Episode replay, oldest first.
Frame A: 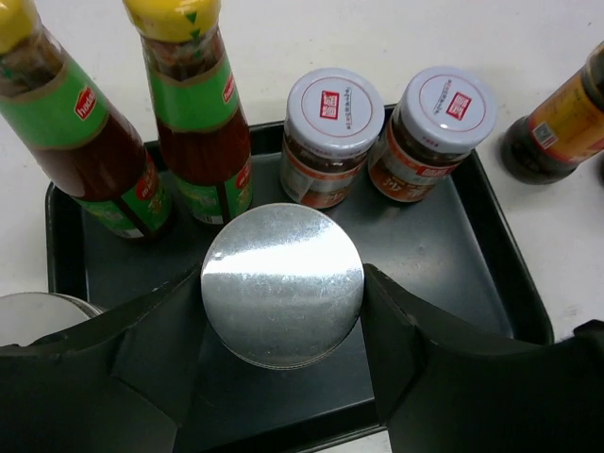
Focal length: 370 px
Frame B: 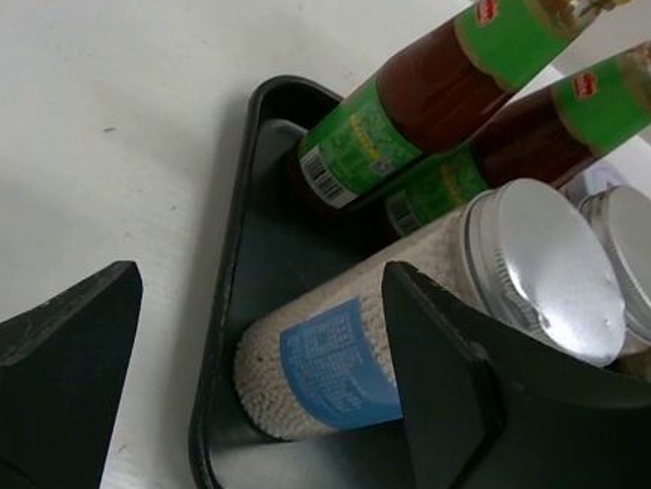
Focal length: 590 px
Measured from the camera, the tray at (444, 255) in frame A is 11.9 in away.
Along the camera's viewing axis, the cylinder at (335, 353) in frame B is 8.3 in out.
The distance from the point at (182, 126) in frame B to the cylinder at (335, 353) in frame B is 6.2 in.
